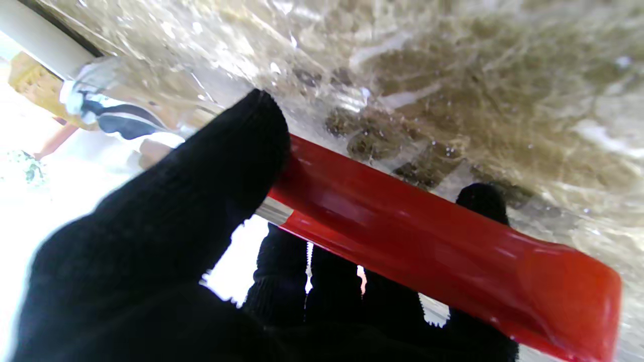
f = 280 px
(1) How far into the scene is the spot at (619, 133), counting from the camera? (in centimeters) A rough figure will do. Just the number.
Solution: 6
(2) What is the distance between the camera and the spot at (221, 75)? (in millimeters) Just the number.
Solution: 144
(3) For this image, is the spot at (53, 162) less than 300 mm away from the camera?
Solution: Nope.
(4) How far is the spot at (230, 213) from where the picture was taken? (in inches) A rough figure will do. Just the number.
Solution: 3
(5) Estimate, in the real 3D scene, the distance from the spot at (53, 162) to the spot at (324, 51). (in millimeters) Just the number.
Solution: 774
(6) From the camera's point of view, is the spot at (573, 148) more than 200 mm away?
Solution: Nope.
